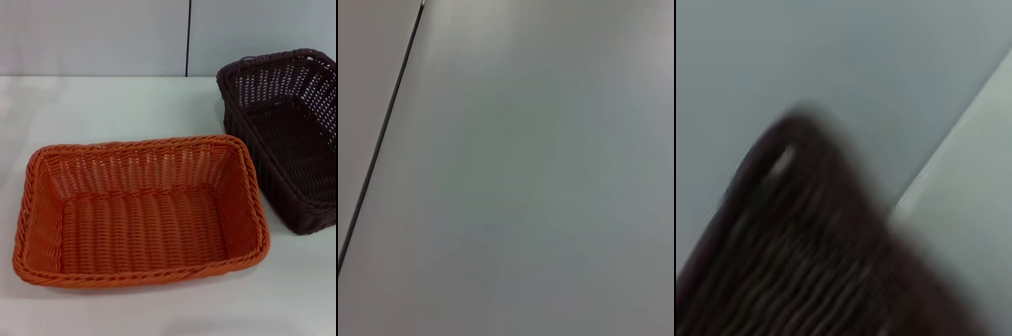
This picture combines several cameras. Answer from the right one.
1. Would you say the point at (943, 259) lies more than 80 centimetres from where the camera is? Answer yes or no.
No
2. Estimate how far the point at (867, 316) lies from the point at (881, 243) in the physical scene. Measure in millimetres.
About 82 millimetres
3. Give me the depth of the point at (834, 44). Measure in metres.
About 0.489 metres
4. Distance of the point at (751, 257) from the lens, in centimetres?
About 37.7 centimetres
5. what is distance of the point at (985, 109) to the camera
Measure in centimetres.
About 49.7 centimetres
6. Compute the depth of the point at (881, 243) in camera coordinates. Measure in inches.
About 12.3 inches
